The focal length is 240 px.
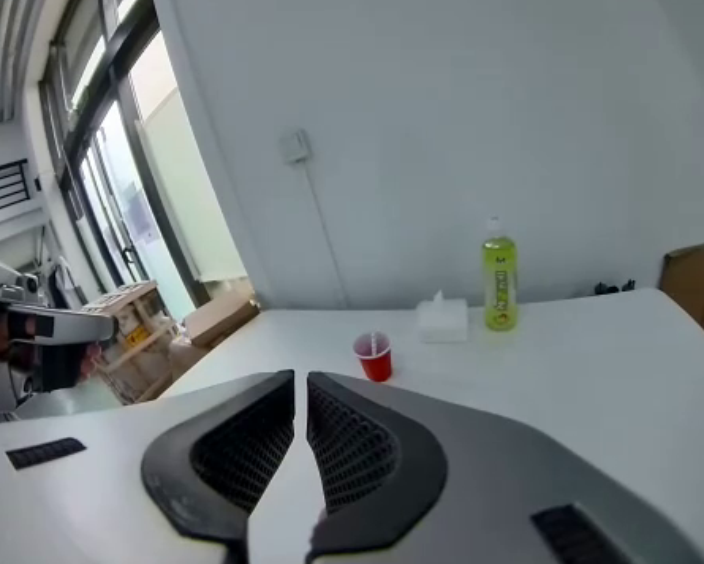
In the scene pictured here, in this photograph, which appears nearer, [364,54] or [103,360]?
[364,54]

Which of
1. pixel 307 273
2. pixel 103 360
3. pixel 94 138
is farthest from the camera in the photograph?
pixel 94 138

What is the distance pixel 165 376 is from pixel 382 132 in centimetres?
168.4

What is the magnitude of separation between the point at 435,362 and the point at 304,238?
0.513 m

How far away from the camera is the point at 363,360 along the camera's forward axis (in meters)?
0.420

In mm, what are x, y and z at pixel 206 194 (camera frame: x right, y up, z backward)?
(-789, 479, -1097)

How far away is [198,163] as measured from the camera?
1019 mm

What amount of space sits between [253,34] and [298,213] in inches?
23.13

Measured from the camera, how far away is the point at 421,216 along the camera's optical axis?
2.035 ft

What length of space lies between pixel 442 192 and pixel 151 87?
1765mm

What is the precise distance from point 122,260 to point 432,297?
102.99 inches

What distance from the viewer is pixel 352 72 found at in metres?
0.482

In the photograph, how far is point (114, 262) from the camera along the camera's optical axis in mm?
1805

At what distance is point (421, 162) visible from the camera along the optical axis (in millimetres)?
557

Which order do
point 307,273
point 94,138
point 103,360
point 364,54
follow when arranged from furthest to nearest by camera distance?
point 94,138, point 103,360, point 307,273, point 364,54

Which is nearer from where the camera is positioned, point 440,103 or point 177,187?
point 440,103

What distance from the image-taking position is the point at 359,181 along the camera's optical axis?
0.617 metres

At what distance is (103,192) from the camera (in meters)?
1.338

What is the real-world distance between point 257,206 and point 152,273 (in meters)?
1.604

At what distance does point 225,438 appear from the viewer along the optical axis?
0.059 m

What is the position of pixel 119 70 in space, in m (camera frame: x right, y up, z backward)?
(-1.504, 1.424, -0.758)

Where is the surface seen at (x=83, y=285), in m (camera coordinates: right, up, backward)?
(-3.425, -0.165, -1.928)

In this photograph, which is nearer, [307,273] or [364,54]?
[364,54]
